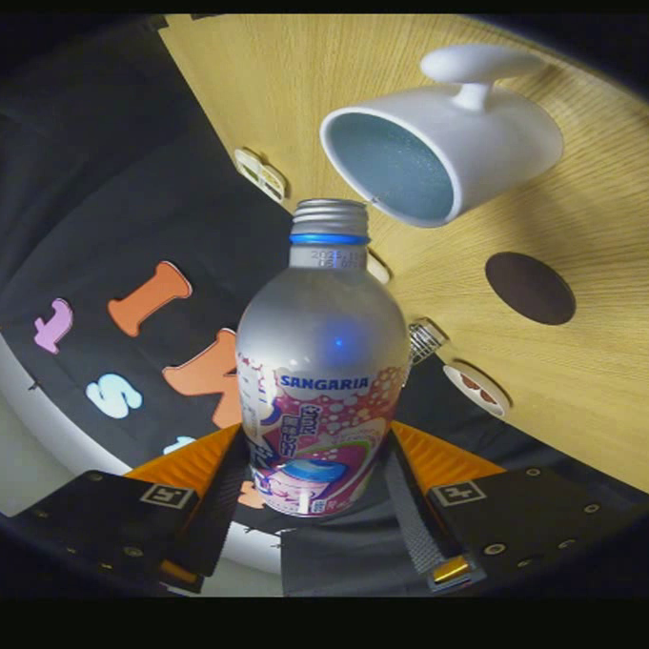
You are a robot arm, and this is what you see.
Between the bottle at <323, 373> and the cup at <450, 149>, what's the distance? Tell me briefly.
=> Straight line: 9.0cm.
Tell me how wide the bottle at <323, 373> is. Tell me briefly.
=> Probably around 5.9cm.
